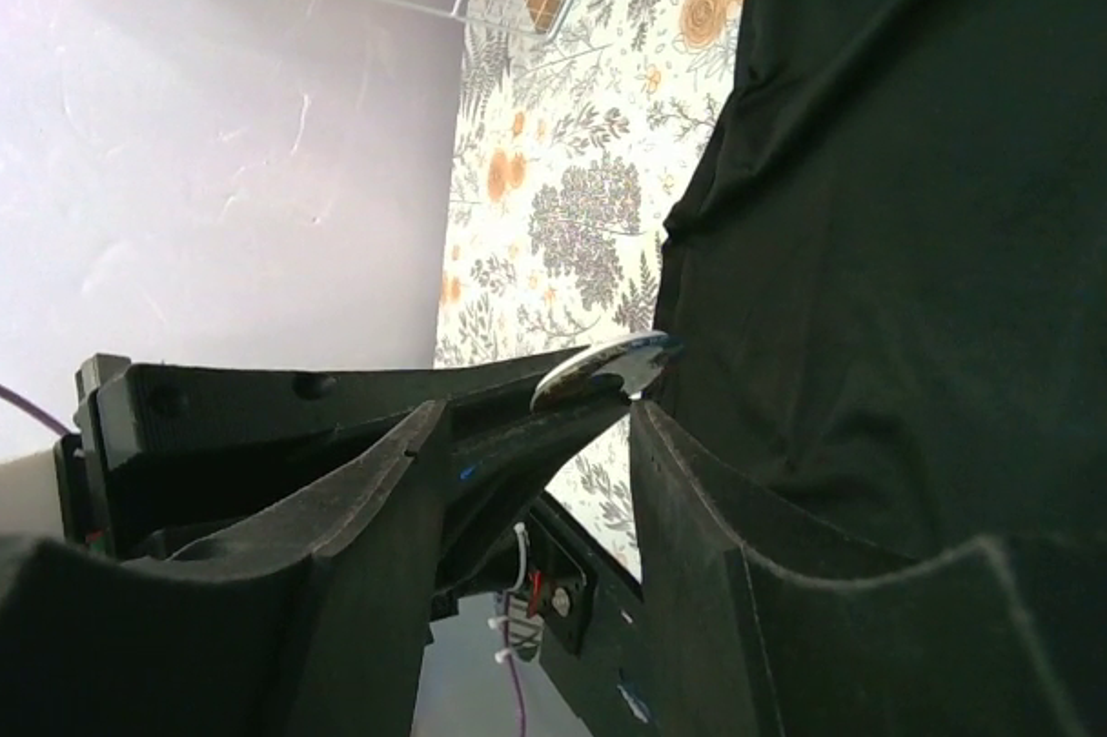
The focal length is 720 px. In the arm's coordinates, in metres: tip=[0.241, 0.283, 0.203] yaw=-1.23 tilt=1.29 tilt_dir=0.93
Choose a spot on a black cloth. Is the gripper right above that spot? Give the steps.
Black cloth: pixel (894, 292)
Spot straight below the gripper: (1047, 397)
Offset right in the picture ~ -0.055 m
Offset up in the picture ~ 0.040 m
Picture right, in the arm's axes = (cos(yaw), sin(yaw)) = (cos(-1.23), sin(-1.23)) = (0.334, -0.942)
Picture up, in the arm's axes = (-sin(yaw), cos(yaw)) = (0.942, 0.334)
Move = offset right * picture right + offset up * picture up = -0.055 * (0.334, -0.942) + 0.040 * (0.942, 0.334) = (0.019, 0.065) m
Target = tip + move = (0.241, 0.283) + (0.019, 0.065) = (0.260, 0.348) m
Length of the move = sqrt(0.019**2 + 0.065**2) = 0.068 m
Lined up (within 0.02 m)? 0.068 >= 0.02, so no
